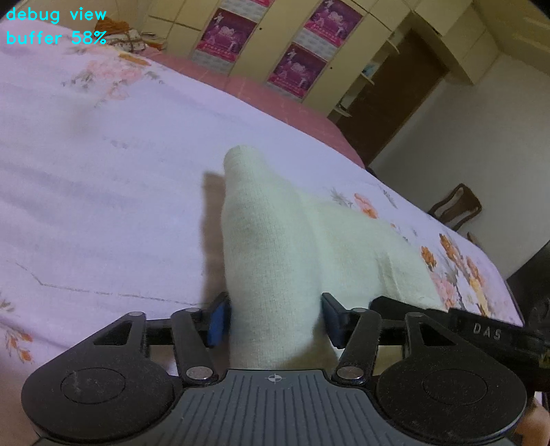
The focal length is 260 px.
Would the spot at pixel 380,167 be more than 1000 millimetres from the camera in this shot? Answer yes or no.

yes

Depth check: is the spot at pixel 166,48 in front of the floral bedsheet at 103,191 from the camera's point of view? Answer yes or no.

no

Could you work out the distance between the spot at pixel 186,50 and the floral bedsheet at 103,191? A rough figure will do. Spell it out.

two thousand three hundred seventy millimetres

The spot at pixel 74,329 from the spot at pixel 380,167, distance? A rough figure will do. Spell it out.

three thousand seven hundred seventy-nine millimetres

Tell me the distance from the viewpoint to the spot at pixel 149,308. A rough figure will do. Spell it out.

one hundred twenty-two millimetres

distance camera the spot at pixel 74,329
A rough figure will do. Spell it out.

ninety-one millimetres

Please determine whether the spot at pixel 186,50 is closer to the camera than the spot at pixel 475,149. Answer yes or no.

yes

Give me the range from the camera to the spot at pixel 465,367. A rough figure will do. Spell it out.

fifty-one millimetres

